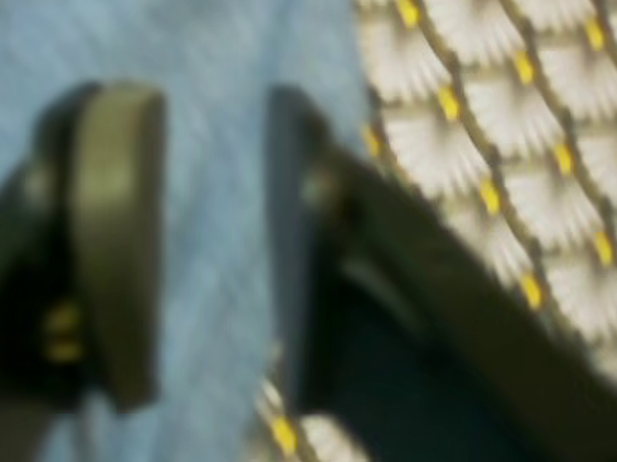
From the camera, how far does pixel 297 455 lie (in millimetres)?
193

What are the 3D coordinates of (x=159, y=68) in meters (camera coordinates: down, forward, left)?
(-0.039, 0.183, 0.036)

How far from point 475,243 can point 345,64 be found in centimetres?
5.9

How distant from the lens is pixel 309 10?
0.198 meters

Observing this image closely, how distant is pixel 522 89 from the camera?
0.731 ft

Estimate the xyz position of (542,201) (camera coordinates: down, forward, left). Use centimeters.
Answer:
(-0.8, 22.3, -6.3)

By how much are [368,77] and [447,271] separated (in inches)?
5.20

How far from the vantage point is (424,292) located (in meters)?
0.078

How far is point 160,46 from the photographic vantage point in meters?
0.184

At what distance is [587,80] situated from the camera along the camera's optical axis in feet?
0.758

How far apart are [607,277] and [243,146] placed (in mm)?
110

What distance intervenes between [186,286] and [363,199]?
0.102 meters

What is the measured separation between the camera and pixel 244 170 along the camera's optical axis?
191mm

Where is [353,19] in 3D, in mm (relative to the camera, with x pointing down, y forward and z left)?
(-55, 204, -11)

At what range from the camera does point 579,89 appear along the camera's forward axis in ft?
0.754

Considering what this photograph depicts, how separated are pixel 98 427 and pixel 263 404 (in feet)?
0.131

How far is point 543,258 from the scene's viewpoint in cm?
22.1
